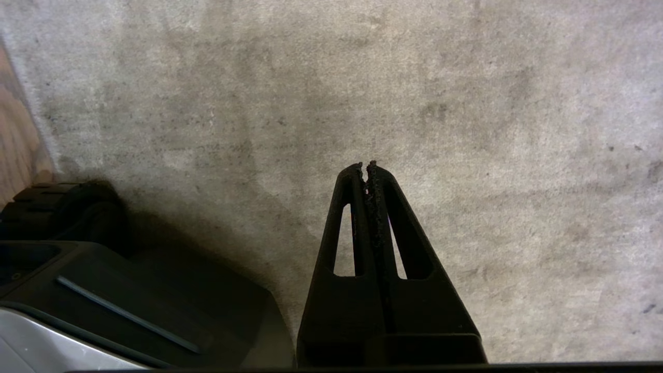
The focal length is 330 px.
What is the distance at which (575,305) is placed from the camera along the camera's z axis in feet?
1.707

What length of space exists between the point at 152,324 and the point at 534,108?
0.458 m

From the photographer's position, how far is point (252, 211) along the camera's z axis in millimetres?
457

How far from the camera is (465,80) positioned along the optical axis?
396 millimetres

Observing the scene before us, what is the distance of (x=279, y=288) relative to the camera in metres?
0.502

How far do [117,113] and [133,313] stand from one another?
26.1 cm

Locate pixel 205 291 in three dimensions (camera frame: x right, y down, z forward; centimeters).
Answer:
(-14.1, 11.8, 36.5)

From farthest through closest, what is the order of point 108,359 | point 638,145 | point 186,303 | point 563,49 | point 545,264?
point 545,264
point 638,145
point 563,49
point 186,303
point 108,359

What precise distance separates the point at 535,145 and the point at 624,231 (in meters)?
0.199

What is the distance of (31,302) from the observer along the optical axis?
0.222m

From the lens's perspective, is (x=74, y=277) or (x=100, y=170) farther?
(x=100, y=170)

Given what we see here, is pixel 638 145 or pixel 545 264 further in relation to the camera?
pixel 545 264

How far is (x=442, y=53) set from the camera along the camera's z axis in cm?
38.5

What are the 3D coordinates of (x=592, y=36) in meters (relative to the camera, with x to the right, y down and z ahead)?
(0.290, -0.165, 0.381)

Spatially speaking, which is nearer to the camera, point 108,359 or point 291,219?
point 108,359

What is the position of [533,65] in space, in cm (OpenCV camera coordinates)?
(22.8, -13.6, 39.0)

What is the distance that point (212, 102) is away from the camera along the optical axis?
40.4 centimetres

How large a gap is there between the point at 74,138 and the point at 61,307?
0.893ft

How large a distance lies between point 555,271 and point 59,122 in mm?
700

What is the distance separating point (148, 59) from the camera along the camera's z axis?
0.385m

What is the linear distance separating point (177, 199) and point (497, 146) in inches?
16.53

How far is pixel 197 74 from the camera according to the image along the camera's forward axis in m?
0.392

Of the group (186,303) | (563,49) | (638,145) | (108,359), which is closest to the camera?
(108,359)
